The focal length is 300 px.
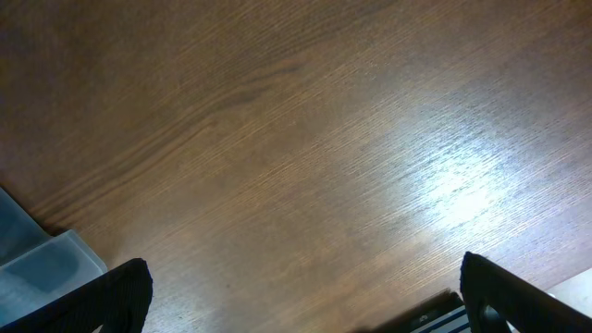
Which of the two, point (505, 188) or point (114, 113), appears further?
point (505, 188)

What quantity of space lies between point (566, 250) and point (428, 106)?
248mm

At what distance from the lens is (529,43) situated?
0.931ft

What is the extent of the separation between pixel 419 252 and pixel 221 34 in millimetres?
312

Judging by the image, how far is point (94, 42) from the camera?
273 mm

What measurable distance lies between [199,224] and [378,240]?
0.199 meters

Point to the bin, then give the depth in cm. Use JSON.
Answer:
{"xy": [37, 264], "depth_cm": 28.3}

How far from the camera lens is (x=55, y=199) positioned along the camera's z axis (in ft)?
1.024

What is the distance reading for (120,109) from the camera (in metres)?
0.290

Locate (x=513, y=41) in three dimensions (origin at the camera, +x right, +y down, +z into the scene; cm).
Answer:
(21.0, -11.8, 28.3)

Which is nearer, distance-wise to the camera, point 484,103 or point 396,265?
point 484,103

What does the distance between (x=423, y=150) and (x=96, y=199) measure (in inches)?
13.59

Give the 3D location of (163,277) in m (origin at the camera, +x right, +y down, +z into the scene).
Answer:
(-0.149, 0.129, 0.342)

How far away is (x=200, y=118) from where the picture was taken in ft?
0.966

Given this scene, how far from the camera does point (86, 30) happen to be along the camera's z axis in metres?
0.270

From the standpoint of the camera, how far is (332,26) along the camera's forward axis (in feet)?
0.903

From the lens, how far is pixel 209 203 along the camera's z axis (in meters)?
0.319
